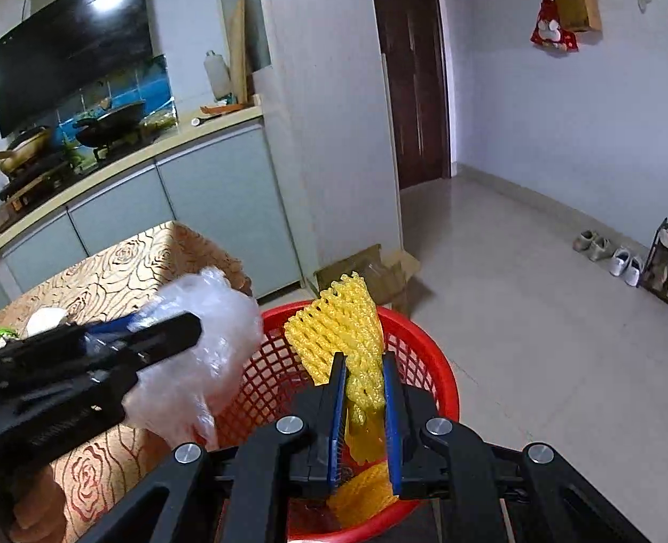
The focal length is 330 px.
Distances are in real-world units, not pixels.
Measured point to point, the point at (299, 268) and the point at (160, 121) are 960 millimetres apart.
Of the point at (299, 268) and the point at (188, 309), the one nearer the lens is the point at (188, 309).
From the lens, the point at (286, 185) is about 1048 millimetres away.
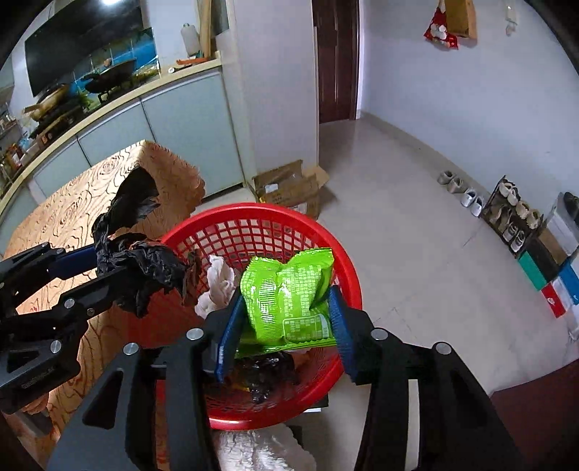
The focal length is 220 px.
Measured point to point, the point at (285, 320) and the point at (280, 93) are 859 millimetres apart.
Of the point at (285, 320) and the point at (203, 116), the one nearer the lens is the point at (285, 320).
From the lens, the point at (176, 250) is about 214 millimetres away.
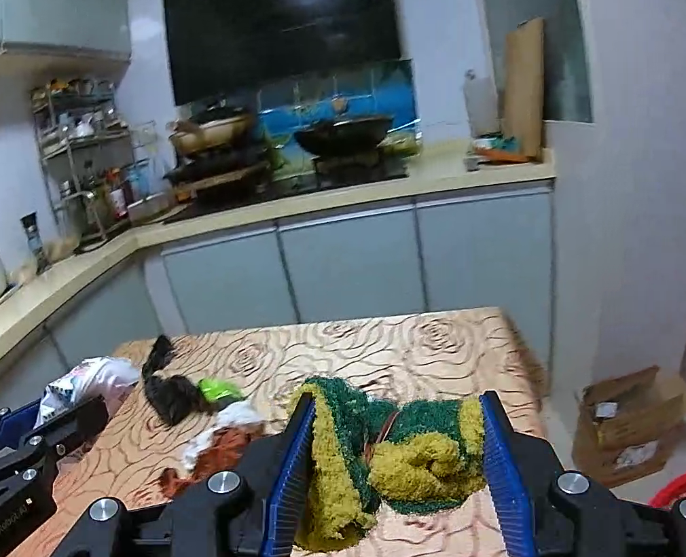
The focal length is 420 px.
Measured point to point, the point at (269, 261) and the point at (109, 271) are 444 millimetres apart.
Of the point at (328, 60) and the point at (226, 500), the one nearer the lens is the point at (226, 500).
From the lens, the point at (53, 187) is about 1187 millimetres away.
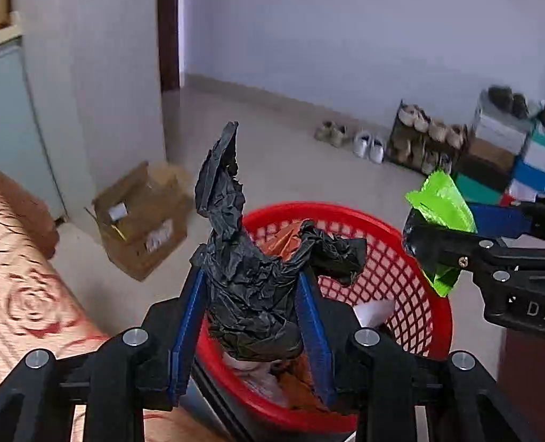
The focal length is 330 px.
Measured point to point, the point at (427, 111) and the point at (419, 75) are 208 millimetres apart.
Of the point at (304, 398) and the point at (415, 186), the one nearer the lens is the point at (304, 398).
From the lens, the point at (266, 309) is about 109 millimetres away.
